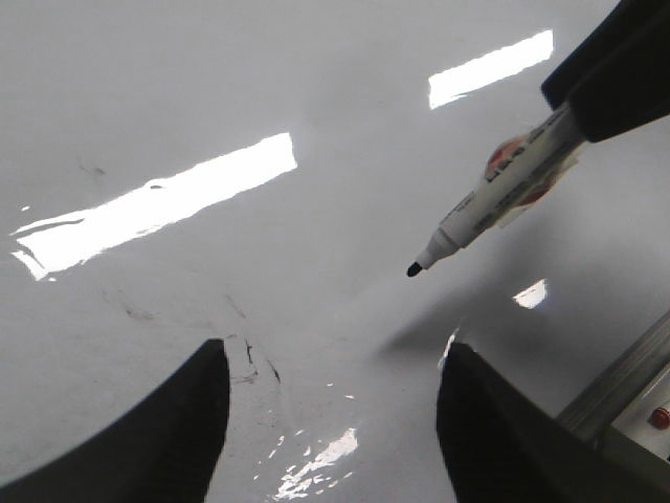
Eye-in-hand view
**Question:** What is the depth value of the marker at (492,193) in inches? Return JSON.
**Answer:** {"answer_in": 8.1}

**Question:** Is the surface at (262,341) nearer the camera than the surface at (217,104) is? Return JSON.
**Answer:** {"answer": true}

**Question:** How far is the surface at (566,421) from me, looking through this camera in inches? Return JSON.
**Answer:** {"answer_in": 10.6}

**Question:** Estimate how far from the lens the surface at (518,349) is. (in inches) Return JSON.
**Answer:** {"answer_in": 11.0}

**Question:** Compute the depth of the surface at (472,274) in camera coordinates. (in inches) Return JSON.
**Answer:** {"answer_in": 11.3}

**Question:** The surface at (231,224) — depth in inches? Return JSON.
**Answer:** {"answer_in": 9.8}

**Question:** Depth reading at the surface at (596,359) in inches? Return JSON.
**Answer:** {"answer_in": 11.6}

